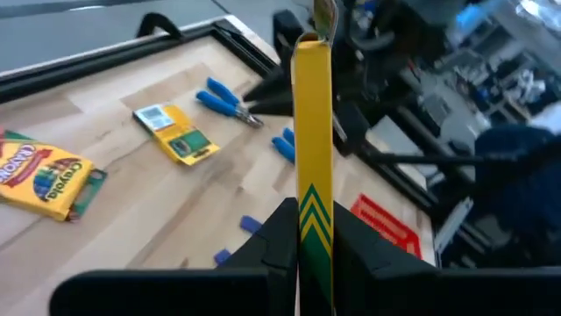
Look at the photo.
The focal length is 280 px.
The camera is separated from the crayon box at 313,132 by 0.076 meters.
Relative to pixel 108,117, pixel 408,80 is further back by 0.536 meters.
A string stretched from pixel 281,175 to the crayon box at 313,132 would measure 0.445 meters.
